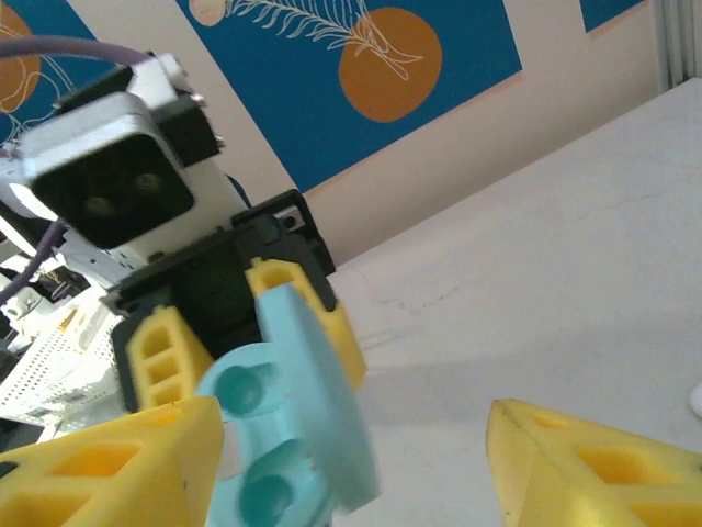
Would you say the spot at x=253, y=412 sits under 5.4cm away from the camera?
No
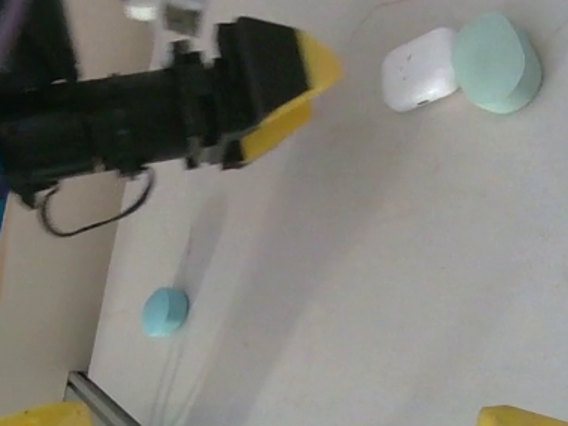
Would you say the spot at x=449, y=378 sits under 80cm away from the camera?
Yes
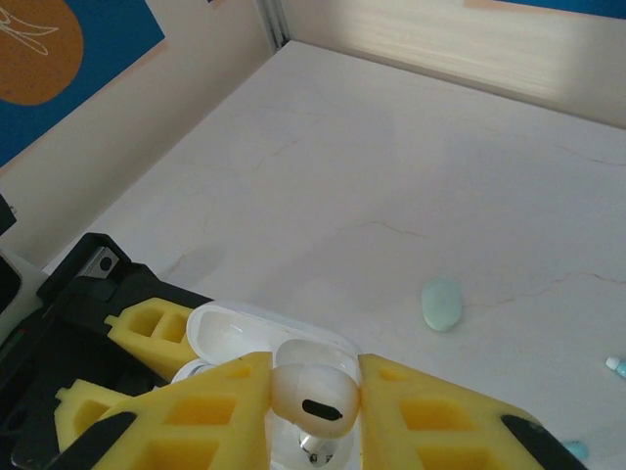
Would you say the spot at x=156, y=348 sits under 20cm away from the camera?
Yes
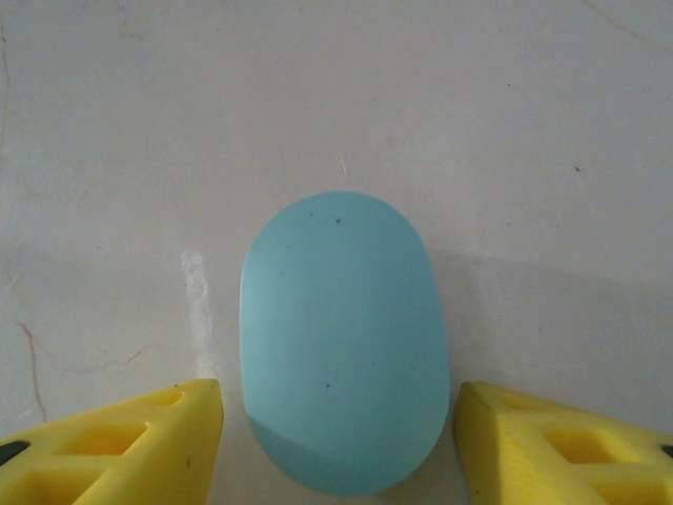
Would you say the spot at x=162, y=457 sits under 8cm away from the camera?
Yes
